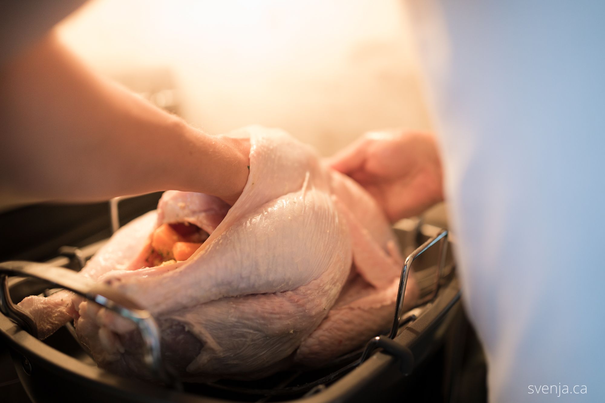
<question>How far is the raw turkey from where the picture was taken? No need to be exact. Tell me briefly.</question>
<answer>The depth of the raw turkey is 43 cm.</answer>
<question>Does the gap between the lens and the chrome rack handle at pixel 400,294 exceed 100 cm?</question>
<answer>no</answer>
<question>Could you estimate how far the spot at 34,21 is from the camera? No need to be exact. Tell me briefly.</question>
<answer>In camera coordinates, the spot at 34,21 has a depth of 32 cm.</answer>
<question>Tell me how far into the scene the spot at 488,314 sits, measured from the camera. No need to be exact. Tell me briefly.</question>
<answer>The depth of the spot at 488,314 is 43 cm.</answer>
<question>What's the z-distance of the spot at 1,307 from the camera? No need to be exact. Tell me briefly.</question>
<answer>The z-distance from the camera to the spot at 1,307 is 44 cm.</answer>
<question>Less than 70 cm from the camera: is that where the spot at 292,236 is?</question>
<answer>yes</answer>
